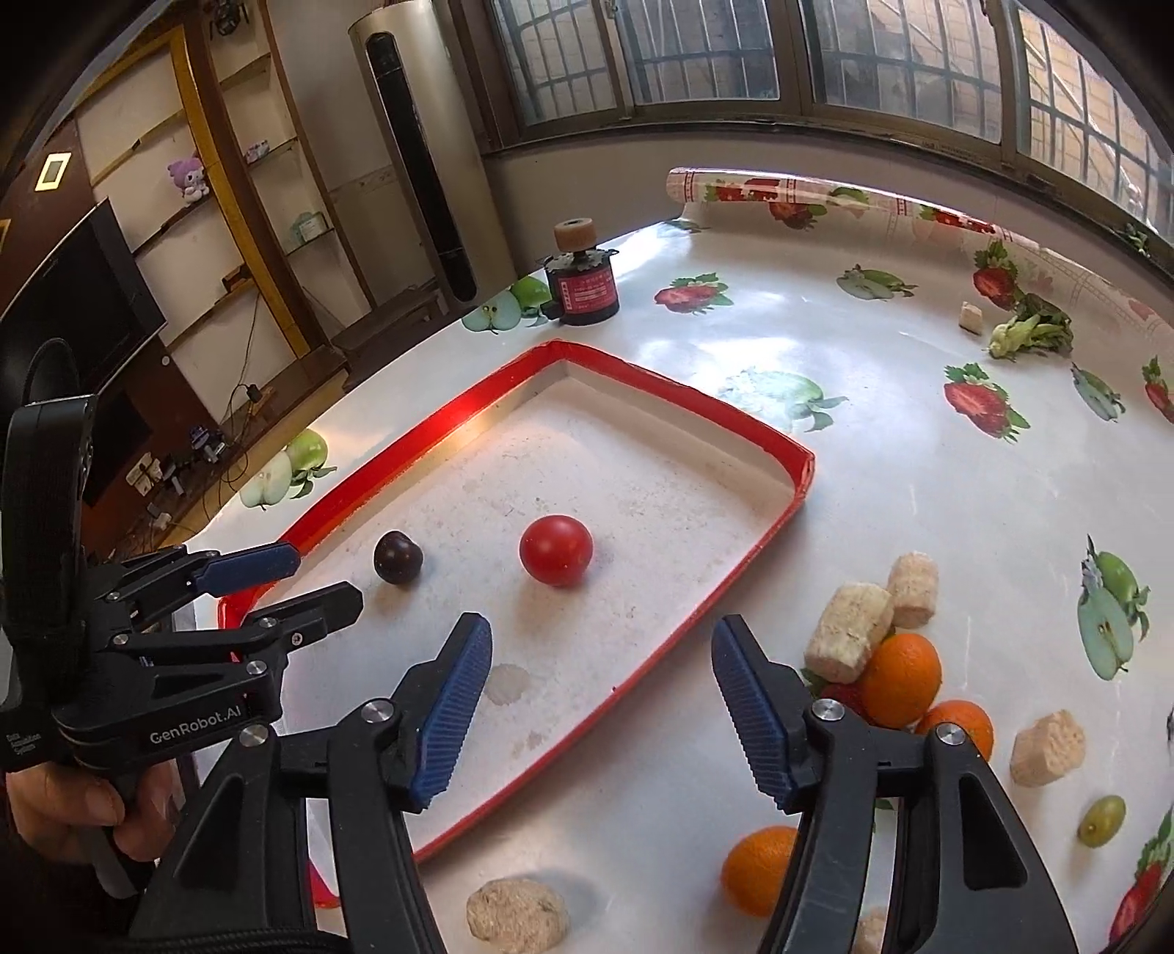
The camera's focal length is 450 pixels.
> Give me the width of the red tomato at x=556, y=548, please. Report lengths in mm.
31 mm.
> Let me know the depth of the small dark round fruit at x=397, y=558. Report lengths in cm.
21.4 cm.
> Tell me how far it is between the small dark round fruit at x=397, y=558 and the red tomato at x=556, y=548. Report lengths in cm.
8.8 cm.
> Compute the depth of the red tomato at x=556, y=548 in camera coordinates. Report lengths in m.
0.193 m.
